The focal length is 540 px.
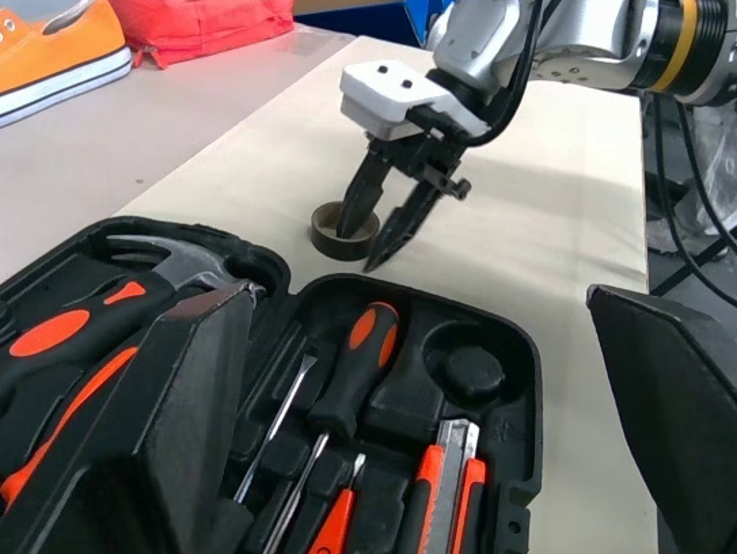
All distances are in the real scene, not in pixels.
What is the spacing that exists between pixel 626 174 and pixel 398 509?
411 mm

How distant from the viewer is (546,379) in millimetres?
299

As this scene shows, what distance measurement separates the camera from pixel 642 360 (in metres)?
0.084

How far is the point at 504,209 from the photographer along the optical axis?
1.411ft

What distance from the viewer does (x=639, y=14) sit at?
0.927ft

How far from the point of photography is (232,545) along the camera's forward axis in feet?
0.661

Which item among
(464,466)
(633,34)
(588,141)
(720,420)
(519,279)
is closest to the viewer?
(720,420)

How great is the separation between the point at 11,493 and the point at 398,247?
0.241 m

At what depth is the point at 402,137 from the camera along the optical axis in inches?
12.11

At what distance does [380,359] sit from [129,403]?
218 mm

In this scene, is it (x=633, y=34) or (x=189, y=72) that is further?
(x=189, y=72)

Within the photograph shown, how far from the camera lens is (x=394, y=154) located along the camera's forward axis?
0.316 metres

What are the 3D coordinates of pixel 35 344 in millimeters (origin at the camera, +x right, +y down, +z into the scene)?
(-155, 31, 251)

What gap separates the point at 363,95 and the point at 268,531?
0.715 ft

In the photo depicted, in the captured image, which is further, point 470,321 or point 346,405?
point 470,321

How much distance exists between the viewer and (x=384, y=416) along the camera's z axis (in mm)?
254

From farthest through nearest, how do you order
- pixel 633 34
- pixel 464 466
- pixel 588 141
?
pixel 588 141, pixel 633 34, pixel 464 466

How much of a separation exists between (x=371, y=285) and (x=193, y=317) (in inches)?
9.16

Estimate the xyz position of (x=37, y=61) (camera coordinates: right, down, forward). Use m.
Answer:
(-0.300, -0.196, 0.486)

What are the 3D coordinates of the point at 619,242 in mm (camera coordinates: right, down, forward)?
(195, -27, 411)

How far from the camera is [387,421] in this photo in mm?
253

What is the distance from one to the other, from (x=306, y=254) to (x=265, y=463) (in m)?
0.165

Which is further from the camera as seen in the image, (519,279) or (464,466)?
(519,279)
